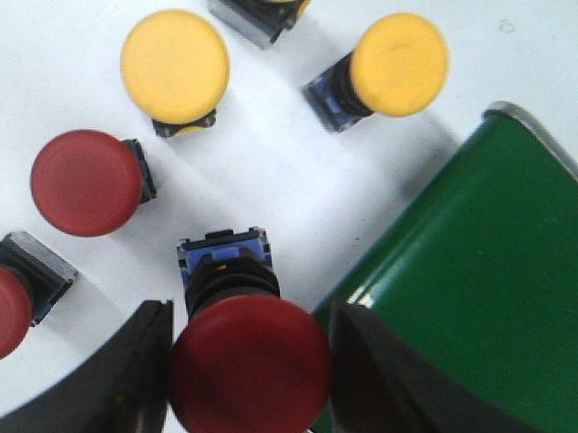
Give your best guess for how wide the yellow button at [174, 55] is. Measure in centimetres. No need to be exact. Just the number.
4
Which is nearer in depth, the yellow button at [174, 55] or the red button at [250, 360]?
red button
Tell me how far it is between the red button at [250, 360] and the yellow button at [174, 55]. Measure in centimetres. No need to be exact. Just the number.
12
